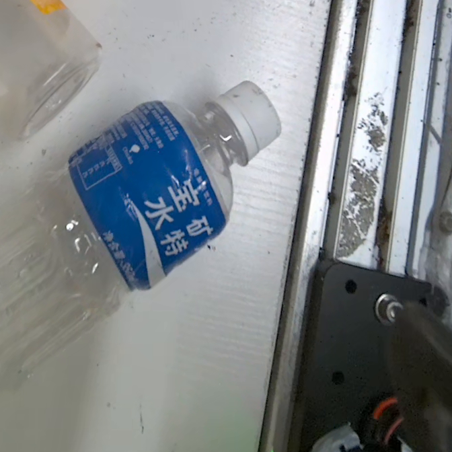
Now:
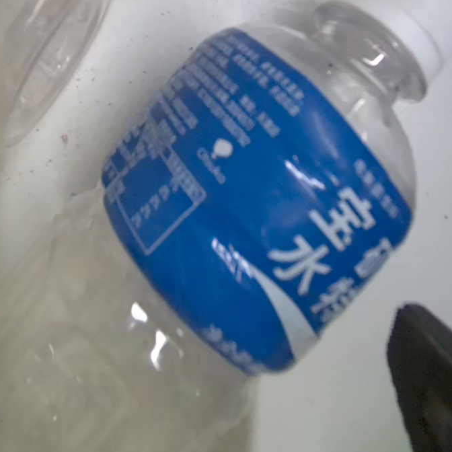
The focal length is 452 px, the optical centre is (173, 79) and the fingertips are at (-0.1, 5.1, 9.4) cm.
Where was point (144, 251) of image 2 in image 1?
[85, 188]
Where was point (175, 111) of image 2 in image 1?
[117, 130]
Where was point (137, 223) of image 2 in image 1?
[84, 175]
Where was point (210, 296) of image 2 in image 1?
[111, 217]
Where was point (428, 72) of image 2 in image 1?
[250, 151]
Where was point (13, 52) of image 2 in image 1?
[32, 92]
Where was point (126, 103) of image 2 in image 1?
[87, 134]
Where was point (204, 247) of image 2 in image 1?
[115, 192]
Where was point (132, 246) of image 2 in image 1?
[79, 185]
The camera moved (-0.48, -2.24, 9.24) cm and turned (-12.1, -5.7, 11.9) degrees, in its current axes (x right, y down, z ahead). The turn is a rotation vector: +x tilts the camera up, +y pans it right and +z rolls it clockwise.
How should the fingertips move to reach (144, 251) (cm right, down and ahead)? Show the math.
Match in image 1: (85, 188)
Lens distortion: small
Corrected for the turn = (85, 188) rotated by (12.1, 5.7, -11.9) degrees = (146, 101)
Shift in y = 101 - 251 = -150 px
Pixels from centre = 101 - 79 = 22 px
Depth = (focal length × move down - pixels from centre × move ahead) / shift = (452 × (-2.24) - 22 × 9.24) / (-150) = (-1012.48 - 203.28) / (-150) = -1215.76 / (-150) = 8.1 cm
Right of the camera ≈ -0.5 cm
Down from the camera ≈ 2.9 cm
From the fingertips = (right, down, depth) - fingertips = (-0.5, 2.9, 8.1) - (-0.1, 5.1, 9.4) = (-0.4, -2.2, -1.3) cm
Between the fingers? no
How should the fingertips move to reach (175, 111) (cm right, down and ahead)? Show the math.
Match in image 1: (117, 130)
Lens distortion: small, but non-square pixels can throw off triangulation
Depth ≈ 9.4 cm
Right of the camera = (x - centre x) × depth / focal length = (175 - 173) × 9.4 / 452 = 0.0 cm
Down from the camera = (y - centre y) × depth / focal length = (111 - 79) × 9.4 / 452 = 0.7 cm
From the fingertips = (right, down, depth) - fingertips = (0.0, 0.7, 9.4) - (-0.1, 5.1, 9.4) = (0.1, -4.4, 0.0) cm
Between the fingers? no
